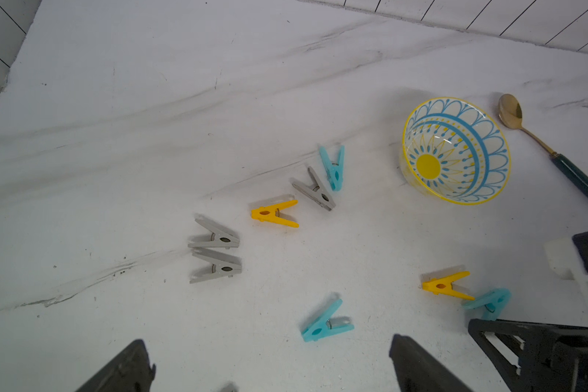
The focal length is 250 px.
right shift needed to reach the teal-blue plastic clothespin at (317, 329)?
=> yes
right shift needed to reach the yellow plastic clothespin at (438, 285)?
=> yes
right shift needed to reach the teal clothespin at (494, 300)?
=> yes
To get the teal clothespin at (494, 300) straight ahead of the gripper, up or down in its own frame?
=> down
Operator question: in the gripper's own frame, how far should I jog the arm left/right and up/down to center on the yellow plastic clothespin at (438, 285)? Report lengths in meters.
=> right 0.200 m and down 0.115 m
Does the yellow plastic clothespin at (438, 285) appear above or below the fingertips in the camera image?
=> above
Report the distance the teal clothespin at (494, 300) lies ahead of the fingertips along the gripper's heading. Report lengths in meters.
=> approx. 0.146 m
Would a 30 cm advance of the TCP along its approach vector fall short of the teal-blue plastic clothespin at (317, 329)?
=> no
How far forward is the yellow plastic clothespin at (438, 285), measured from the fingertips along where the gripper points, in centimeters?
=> approx. 15.4 cm
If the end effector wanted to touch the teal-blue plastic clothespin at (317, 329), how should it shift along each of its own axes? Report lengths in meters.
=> right 0.057 m, down 0.138 m and forward 0.117 m
